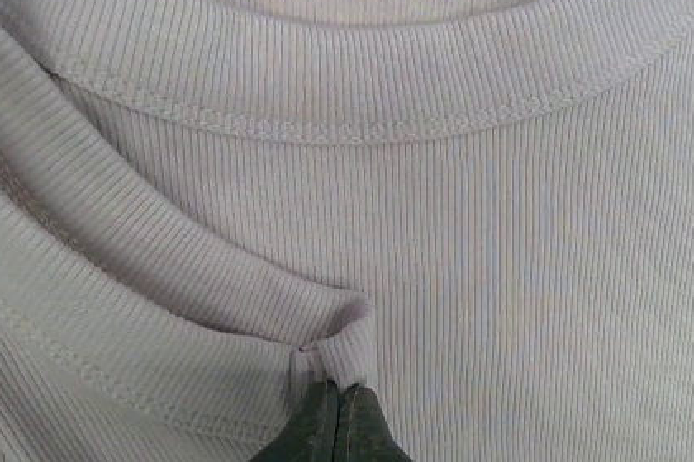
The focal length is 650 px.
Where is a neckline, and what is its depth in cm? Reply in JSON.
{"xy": [118, 28], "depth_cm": 13.0}
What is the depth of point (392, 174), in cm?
14.9
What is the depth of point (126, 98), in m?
0.135
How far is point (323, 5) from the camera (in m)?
0.138
